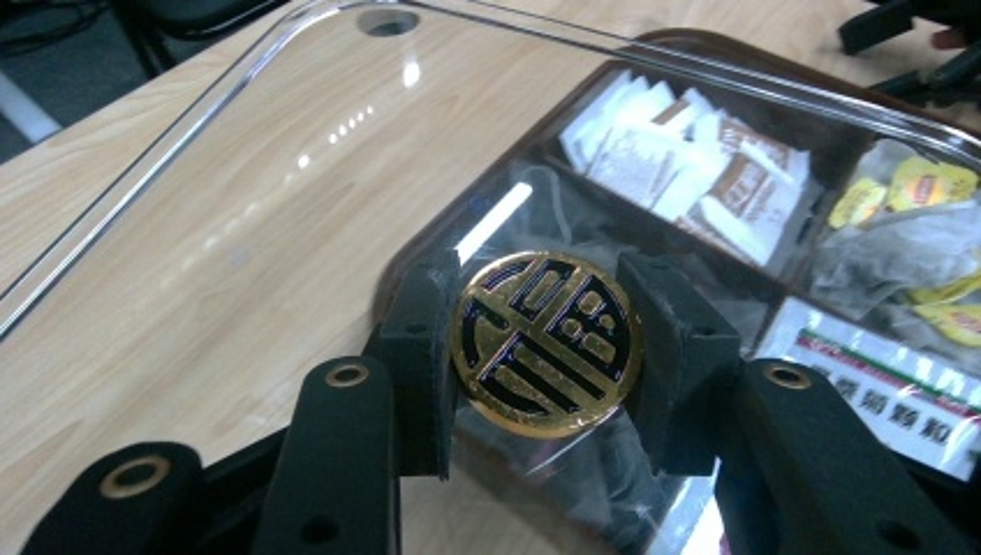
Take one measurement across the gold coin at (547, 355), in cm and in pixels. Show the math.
Actual size ≈ 3.5 cm
Edges: (547, 253), (547, 435)
Apparent size = 435 − 253 = 182 px
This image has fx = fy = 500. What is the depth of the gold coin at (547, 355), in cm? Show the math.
Depth = focal length × actual size / apparent size = 500 × 3.5 / 182 = 9.6 cm
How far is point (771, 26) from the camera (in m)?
0.378
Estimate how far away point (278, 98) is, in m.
0.342
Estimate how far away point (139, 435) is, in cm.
22.1
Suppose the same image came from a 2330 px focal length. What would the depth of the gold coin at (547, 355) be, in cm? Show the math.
Depth = focal length × actual size / apparent size = 2330 × 3.5 / 182 = 44.8 cm
